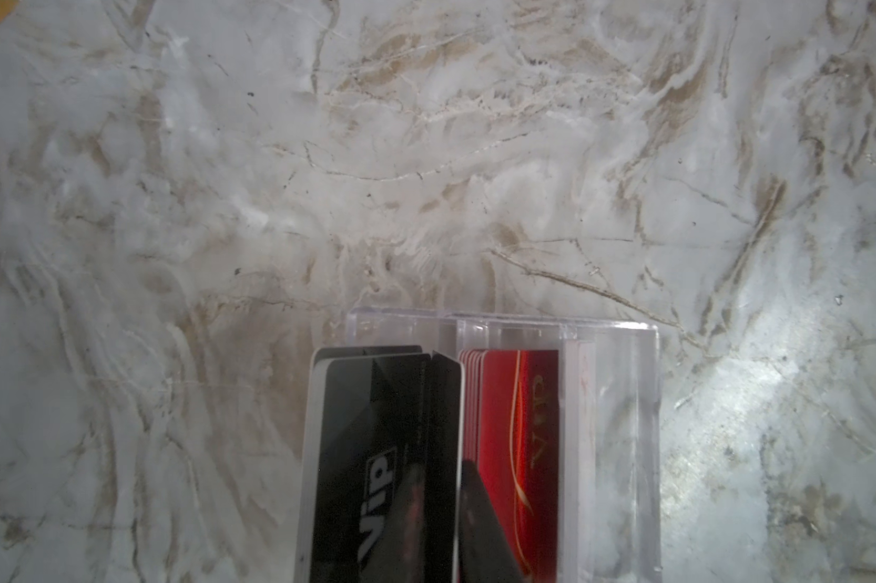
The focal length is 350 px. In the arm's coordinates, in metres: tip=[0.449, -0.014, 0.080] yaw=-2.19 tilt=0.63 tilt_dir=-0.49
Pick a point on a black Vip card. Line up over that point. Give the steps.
Black Vip card: at (374, 444)
Spot straight below the gripper: (436, 490)
Offset right in the image ≈ -0.018 m
Offset up in the image ≈ 0.010 m
Image right, in the arm's axes = (cos(yaw), sin(yaw)) = (cos(-2.19), sin(-2.19)) = (-0.580, -0.814)
Image up, in the arm's axes = (-sin(yaw), cos(yaw)) = (0.814, -0.580)
Move = offset right · image right + offset up · image up = -0.018 · (-0.580, -0.814) + 0.010 · (0.814, -0.580) = (0.019, 0.009) m
Target = tip + move = (0.449, -0.014) + (0.019, 0.009) = (0.468, -0.005) m
Length of the move = √(0.019² + 0.009²) = 0.021 m
Already lined up (within 0.02 m)? 0.021 ≥ 0.02, so no
